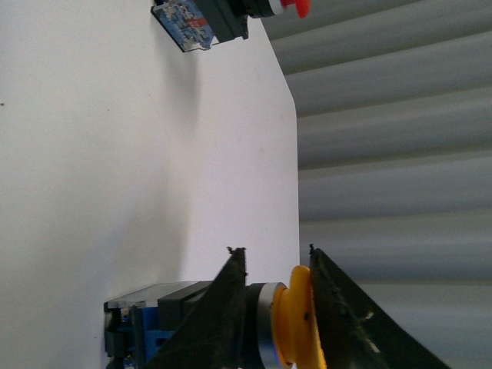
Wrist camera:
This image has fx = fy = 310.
Zoomed in at the top of this image and scrolling down, which of the red-topped button at [223, 19] or the yellow button at [296, 320] comes into view first?
Answer: the red-topped button
A laser rangefinder at the camera fires one pulse that strikes both the red-topped button at [223, 19] and the yellow button at [296, 320]. Does the reflection off the red-topped button at [223, 19] come back earlier?
Answer: no
Counting pixel rows from the top of the image, which of the red-topped button at [223, 19] or the yellow button at [296, 320] has the lower row index?
Answer: the red-topped button
If you set aside whichever of the red-topped button at [223, 19] and the yellow button at [296, 320] is farther from the camera, is the yellow button at [296, 320] what remains?
Answer: yes
